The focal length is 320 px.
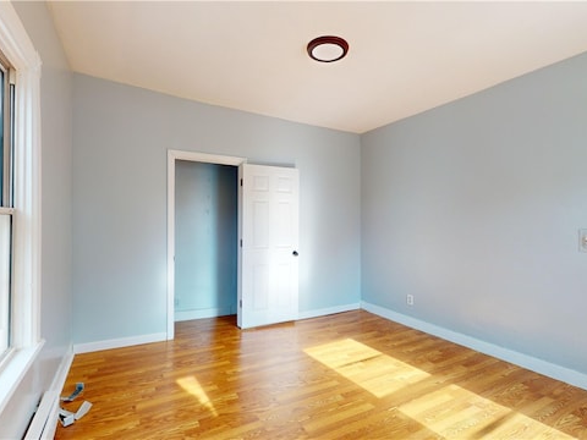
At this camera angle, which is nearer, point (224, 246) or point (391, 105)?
point (391, 105)

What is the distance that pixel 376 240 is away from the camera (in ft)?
14.8

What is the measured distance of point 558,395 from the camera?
2367 millimetres

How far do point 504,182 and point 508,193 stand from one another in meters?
0.11

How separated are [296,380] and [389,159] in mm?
2995

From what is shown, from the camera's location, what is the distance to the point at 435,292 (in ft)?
12.0

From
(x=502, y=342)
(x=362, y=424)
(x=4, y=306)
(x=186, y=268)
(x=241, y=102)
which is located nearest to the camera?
(x=4, y=306)

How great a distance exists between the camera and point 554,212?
8.72ft

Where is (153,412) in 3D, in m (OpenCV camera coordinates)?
(-0.93, 1.28, 2.16)

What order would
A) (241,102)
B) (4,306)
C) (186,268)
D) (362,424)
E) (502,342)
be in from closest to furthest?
(4,306)
(362,424)
(502,342)
(241,102)
(186,268)

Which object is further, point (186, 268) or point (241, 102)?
point (186, 268)

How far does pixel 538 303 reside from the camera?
2746 mm

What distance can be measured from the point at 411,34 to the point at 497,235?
2010 mm

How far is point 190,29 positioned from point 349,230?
10.6 ft

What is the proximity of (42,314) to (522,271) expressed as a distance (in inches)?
143

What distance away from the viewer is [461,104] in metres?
3.39

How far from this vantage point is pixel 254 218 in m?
3.92

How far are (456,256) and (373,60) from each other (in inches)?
85.8

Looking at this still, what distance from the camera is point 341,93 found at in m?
3.35

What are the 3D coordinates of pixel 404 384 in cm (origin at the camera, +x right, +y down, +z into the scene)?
(88, 131, 254)

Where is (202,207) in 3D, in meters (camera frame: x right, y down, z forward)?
(-1.24, -0.18, 4.42)

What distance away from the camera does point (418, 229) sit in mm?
3880

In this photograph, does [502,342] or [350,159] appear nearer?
[502,342]
